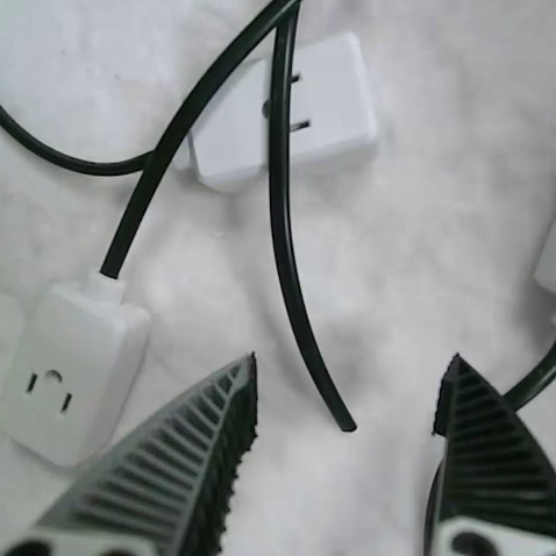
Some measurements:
Please work out how wide the white two-prong plug at (80,353) is. Give it in inches.

1.2 inches.

Figure out the length of the white two-prong plug at (80,353). Give it in inches.

1.9 inches.

How far into the scene is the white two-prong plug at (80,353), counting from the camera? Give it in inches.

5.2 inches.

